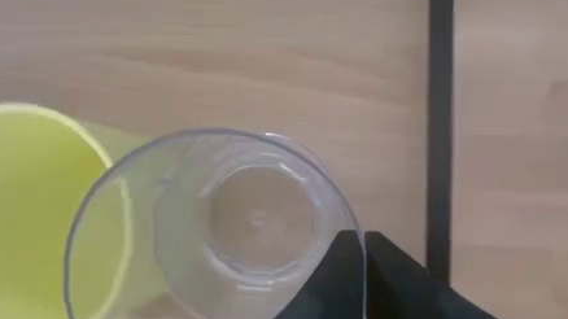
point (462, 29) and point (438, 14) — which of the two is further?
point (462, 29)

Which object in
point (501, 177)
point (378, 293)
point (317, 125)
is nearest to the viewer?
point (378, 293)

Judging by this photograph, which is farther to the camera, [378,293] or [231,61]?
[231,61]

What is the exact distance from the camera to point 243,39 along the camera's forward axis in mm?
231

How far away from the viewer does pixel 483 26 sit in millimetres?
352

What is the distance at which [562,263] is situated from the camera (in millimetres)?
316

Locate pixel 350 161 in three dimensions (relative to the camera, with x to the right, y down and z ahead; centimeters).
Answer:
(3.5, 0.1, 21.8)

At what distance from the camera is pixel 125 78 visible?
0.783ft

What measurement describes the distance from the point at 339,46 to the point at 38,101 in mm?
168

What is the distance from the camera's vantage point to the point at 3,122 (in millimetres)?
155

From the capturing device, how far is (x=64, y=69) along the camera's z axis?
9.70 inches

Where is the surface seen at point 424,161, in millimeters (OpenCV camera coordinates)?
(72, 1, 212)

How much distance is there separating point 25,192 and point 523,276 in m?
0.340

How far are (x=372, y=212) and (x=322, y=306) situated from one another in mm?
155

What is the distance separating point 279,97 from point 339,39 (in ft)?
0.145

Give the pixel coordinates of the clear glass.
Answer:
(212, 228)

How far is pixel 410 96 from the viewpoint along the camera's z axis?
21.7cm

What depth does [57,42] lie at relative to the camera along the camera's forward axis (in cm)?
24.9
